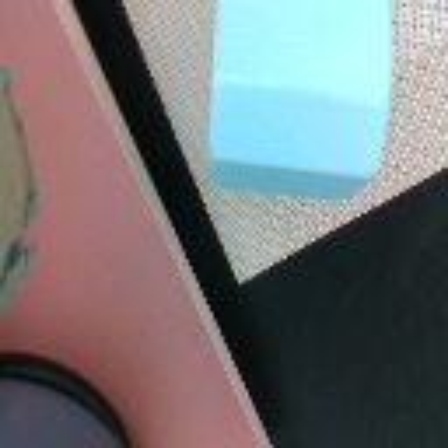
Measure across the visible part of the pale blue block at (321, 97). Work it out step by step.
Actual span ≈ 4.5 cm
Opposite edges: (215, 92), (390, 101)
Span in the image = √((390 − 215)² + (101 − 92)²) = 175 px
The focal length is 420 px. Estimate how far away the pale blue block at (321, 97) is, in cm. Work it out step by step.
Distance from the camera = focal length × actual span ÷ span in the image = 420 × 4.5 ÷ 175 = 10.8 cm
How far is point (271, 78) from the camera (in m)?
0.108
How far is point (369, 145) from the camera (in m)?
0.113
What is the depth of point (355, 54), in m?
0.110
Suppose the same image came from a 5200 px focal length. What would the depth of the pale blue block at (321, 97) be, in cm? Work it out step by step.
Distance from the camera = focal length × actual span ÷ span in the image = 5200 × 4.5 ÷ 175 = 133.7 cm
